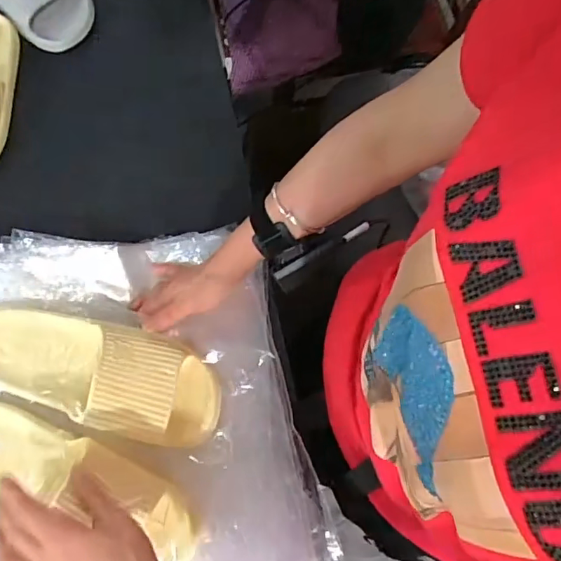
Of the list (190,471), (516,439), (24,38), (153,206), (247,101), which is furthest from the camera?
(247,101)

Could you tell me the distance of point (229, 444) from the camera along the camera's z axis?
50.0 centimetres

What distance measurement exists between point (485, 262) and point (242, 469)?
348mm

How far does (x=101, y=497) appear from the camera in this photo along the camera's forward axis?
35.8 centimetres

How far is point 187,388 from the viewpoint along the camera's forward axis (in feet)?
1.674

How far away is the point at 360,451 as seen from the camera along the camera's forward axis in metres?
0.446

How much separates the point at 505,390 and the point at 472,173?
0.097m

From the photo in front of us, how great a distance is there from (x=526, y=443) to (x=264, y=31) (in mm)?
990

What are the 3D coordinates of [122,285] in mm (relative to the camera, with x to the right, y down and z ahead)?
(-182, 6, 572)

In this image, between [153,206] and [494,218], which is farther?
[153,206]

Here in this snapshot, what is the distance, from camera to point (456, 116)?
353 millimetres

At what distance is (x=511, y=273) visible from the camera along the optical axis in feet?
0.734

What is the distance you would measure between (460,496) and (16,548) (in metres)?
0.291

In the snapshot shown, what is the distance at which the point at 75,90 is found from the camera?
73.2 centimetres

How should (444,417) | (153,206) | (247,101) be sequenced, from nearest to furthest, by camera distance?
1. (444,417)
2. (153,206)
3. (247,101)

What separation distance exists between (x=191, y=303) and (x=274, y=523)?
0.728 ft

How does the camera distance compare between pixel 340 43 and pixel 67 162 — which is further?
pixel 340 43

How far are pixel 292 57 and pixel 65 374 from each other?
0.841 meters

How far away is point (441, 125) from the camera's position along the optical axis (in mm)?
363

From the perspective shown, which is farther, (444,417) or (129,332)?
(129,332)

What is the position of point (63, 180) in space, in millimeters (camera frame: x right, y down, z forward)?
(-334, -153, 754)

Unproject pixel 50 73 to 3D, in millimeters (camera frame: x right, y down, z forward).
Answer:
(-332, -298, 706)

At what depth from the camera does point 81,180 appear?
2.535 feet
